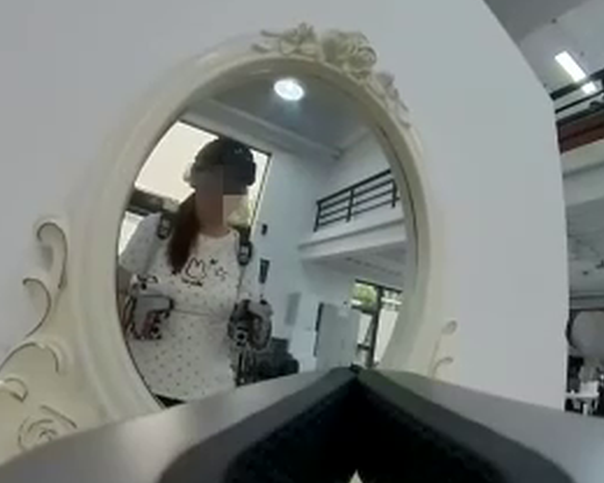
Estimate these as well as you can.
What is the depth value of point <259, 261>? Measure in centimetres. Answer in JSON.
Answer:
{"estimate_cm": 50}
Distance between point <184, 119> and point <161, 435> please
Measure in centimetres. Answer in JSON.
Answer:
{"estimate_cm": 44}
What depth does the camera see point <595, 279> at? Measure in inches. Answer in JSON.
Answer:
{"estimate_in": 189}
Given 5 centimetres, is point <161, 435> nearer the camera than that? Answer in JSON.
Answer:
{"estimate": false}
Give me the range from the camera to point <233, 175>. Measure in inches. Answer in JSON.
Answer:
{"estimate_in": 19}
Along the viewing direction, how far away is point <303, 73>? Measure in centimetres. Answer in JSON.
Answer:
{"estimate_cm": 53}
